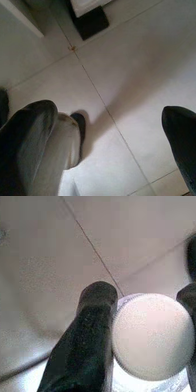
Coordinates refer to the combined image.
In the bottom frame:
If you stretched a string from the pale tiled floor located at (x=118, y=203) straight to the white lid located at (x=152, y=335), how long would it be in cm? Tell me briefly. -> About 56.6 cm.
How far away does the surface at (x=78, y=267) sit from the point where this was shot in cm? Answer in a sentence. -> That's 63.7 cm.
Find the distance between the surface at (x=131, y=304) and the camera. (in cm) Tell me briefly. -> About 8.1 cm from the camera.
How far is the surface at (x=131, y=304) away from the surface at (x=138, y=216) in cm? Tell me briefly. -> Estimated: 54.3 cm.
